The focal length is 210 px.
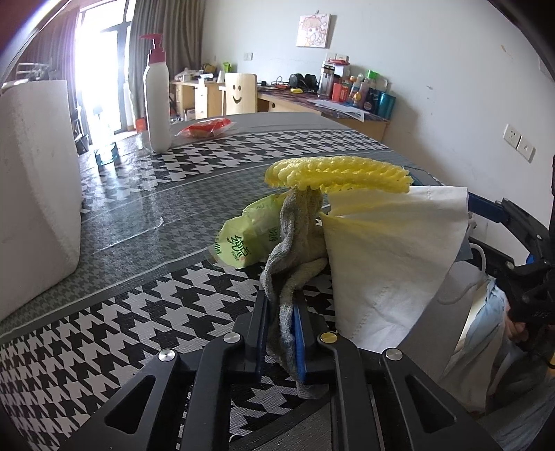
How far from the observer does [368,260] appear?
0.114m

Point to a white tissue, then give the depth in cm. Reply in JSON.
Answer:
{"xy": [381, 263], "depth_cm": 10.8}

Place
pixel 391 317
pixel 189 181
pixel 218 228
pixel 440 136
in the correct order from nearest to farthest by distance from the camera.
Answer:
pixel 391 317 < pixel 218 228 < pixel 189 181 < pixel 440 136

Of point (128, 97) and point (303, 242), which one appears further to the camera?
point (128, 97)

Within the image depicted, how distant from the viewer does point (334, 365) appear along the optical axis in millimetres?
64

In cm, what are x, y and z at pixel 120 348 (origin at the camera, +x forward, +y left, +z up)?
(9.4, 9.9, -6.7)

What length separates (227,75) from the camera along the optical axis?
953mm

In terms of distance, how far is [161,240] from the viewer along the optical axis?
6.28 inches

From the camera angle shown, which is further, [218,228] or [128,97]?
[128,97]

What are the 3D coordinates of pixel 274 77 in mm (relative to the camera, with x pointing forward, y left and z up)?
(1453, 38, 1426)

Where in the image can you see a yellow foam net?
(336, 173)

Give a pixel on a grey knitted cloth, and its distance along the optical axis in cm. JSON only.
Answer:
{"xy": [295, 243], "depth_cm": 11.7}

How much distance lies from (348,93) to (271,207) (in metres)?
1.219

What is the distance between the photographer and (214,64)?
2.090 metres

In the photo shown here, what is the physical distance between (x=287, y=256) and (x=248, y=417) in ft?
0.304

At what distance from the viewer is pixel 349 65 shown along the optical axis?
0.926 metres

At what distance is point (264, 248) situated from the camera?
0.474 ft

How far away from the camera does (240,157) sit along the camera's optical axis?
0.913 feet

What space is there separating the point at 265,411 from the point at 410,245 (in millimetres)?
116

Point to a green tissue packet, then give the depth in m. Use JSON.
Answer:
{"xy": [246, 239], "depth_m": 0.133}

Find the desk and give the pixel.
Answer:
[103, 347]

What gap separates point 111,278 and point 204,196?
0.398ft
